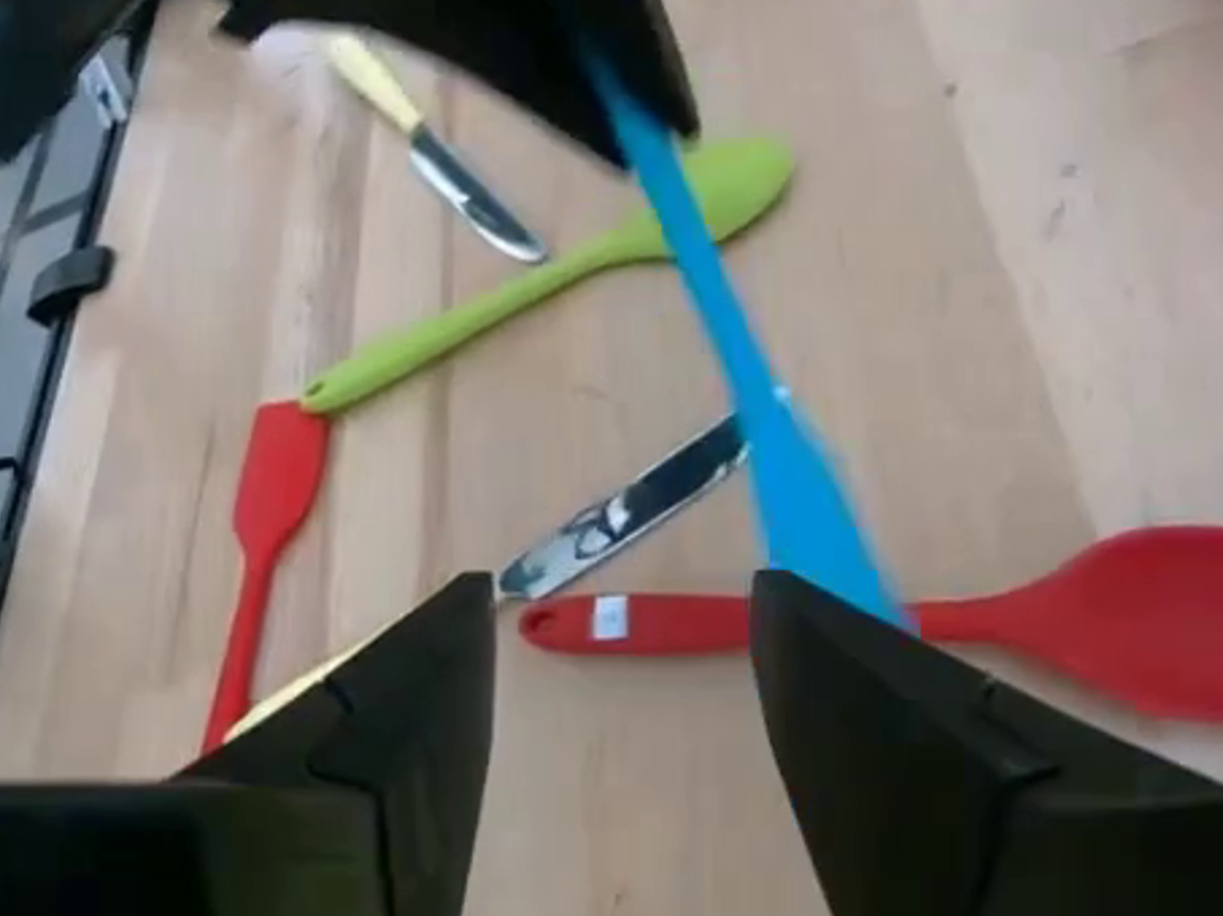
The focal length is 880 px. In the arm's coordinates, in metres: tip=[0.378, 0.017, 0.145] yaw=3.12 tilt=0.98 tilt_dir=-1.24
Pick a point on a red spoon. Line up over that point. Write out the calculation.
Red spoon: at (1213, 622)
Where the gripper would land: (834, 793)
Gap right in the image ≈ 0.086 m
Gap up in the image ≈ 0.027 m
Image right, in the arm's axes = (cos(yaw), sin(yaw)) = (cos(3.12), sin(3.12)) = (-1.000, 0.022)
Image up, in the arm's axes = (-sin(yaw), cos(yaw)) = (-0.022, -1.000)
Move = gap right × image right + gap up × image up = 0.086 × (-1.000, 0.022) + 0.027 × (-0.022, -1.000) = (-0.087, -0.025) m
Goal = tip + move = (0.378, 0.017) + (-0.087, -0.025) = (0.291, -0.008) m
Distance to move = √((-0.087)² + (-0.025)²) = 0.091 m
Lined up to begin with (within 0.02 m)? 0.091 ≥ 0.02, so no
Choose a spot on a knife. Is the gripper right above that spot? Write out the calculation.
Knife: at (360, 68)
Where the gripper would land: (834, 793)
Gap right in the image ≈ -0.164 m
Gap up in the image ≈ 0.344 m
Image right, in the arm's axes = (cos(yaw), sin(yaw)) = (cos(3.12), sin(3.12)) = (-1.000, 0.022)
Image up, in the arm's axes = (-sin(yaw), cos(yaw)) = (-0.022, -1.000)
Move = gap right × image right + gap up × image up = -0.164 × (-1.000, 0.022) + 0.344 × (-0.022, -1.000) = (0.156, -0.348) m
Goal = tip + move = (0.378, 0.017) + (0.156, -0.348) = (0.534, -0.331) m
Distance to move = √(0.156² + (-0.348)²) = 0.381 m
Lined up (within 0.02 m)? 0.381 ≥ 0.02, so no
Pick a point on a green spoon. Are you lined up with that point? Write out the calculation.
Green spoon: at (738, 168)
Where the gripper would land: (834, 793)
Gap right in the image ≈ 0.004 m
Gap up in the image ≈ 0.203 m
Image right, in the arm's axes = (cos(yaw), sin(yaw)) = (cos(3.12), sin(3.12)) = (-1.000, 0.022)
Image up, in the arm's axes = (-sin(yaw), cos(yaw)) = (-0.022, -1.000)
Move = gap right × image right + gap up × image up = 0.004 × (-1.000, 0.022) + 0.203 × (-0.022, -1.000) = (-0.008, -0.203) m
Goal = tip + move = (0.378, 0.017) + (-0.008, -0.203) = (0.370, -0.186) m
Distance to move = √((-0.008)² + (-0.203)²) = 0.203 m
Lined up (within 0.02 m)? 0.203 ≥ 0.02, so no
